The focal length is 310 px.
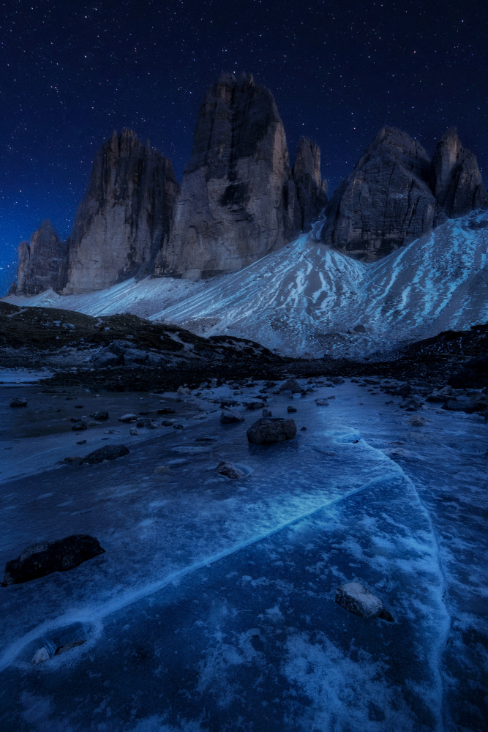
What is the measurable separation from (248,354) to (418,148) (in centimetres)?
7300

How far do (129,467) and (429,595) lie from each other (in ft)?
10.8

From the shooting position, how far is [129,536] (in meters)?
2.35

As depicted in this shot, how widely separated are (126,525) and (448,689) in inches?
85.9

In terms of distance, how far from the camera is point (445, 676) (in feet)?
4.15

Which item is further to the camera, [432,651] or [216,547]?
[216,547]

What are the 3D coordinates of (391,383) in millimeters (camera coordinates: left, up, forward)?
(-5408, -629, 11273)

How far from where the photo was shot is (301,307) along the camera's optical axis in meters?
42.0

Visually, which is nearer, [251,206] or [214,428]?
[214,428]

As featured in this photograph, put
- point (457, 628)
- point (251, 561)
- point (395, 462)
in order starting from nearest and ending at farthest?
point (457, 628) → point (251, 561) → point (395, 462)

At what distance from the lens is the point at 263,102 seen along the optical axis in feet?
227

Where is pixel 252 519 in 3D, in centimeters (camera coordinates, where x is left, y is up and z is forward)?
(-7, -126, 254)

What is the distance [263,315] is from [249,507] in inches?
1531

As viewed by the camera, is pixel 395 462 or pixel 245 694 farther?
pixel 395 462

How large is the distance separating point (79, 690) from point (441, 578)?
1930 mm

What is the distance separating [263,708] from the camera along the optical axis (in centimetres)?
117

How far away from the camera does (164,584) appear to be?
1828 mm

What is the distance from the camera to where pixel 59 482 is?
3.47 metres

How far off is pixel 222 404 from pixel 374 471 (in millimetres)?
5097

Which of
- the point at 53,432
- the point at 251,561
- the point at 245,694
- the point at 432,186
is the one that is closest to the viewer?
the point at 245,694

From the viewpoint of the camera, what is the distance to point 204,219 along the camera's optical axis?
2699 inches

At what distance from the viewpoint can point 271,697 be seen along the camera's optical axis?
1.22 meters

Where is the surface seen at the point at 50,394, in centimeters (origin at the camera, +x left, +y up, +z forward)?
(604, -90, 960)
